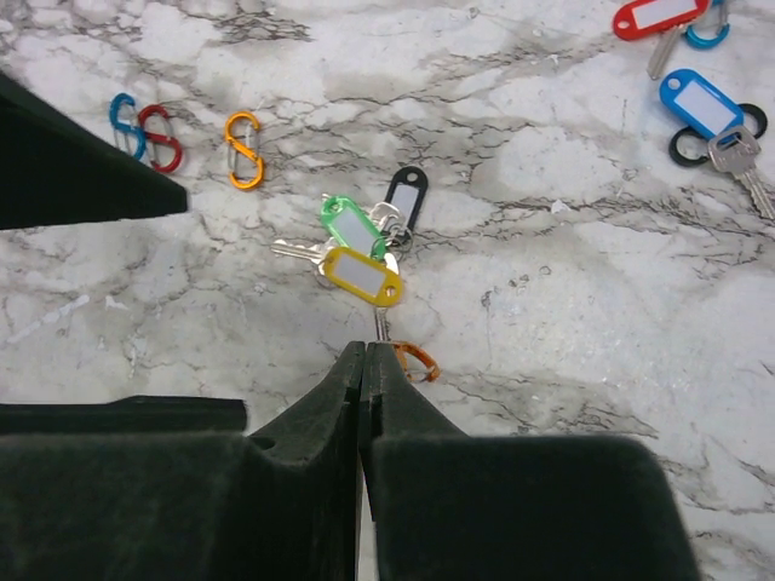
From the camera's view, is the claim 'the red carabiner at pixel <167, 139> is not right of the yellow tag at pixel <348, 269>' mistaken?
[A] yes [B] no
[B] no
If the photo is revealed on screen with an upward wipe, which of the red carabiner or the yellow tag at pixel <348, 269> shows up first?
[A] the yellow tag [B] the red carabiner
[A] the yellow tag
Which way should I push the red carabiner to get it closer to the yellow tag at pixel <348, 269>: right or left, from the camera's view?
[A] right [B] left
[A] right
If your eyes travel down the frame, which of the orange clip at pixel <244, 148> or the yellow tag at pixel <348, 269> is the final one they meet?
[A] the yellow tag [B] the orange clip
[A] the yellow tag
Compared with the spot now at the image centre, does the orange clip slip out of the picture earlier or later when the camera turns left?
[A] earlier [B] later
[B] later
